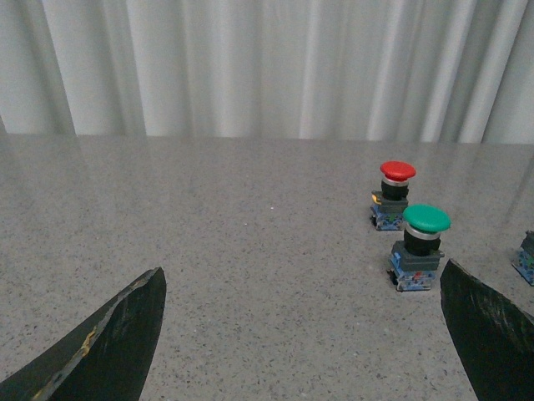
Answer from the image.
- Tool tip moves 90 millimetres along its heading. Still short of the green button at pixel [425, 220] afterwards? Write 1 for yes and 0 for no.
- 1
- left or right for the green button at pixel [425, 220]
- Right.
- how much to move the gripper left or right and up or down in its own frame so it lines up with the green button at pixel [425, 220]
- Right 121 millimetres and down 80 millimetres.
